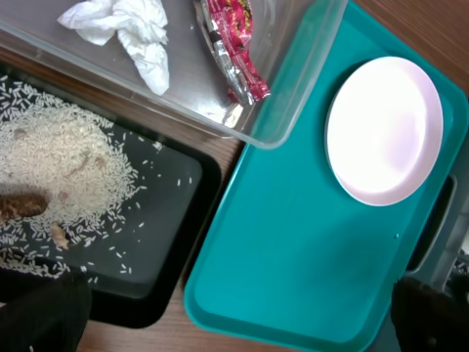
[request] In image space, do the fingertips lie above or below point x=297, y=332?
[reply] Above
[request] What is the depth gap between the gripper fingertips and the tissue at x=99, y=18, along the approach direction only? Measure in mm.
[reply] 212
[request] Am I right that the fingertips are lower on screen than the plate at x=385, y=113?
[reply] Yes
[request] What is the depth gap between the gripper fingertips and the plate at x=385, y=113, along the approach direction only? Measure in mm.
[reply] 337
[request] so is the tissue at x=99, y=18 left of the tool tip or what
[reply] Yes
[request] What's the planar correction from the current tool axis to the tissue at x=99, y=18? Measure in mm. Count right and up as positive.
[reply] (-115, 75)
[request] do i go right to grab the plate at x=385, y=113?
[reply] Yes
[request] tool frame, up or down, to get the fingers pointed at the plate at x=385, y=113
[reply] down
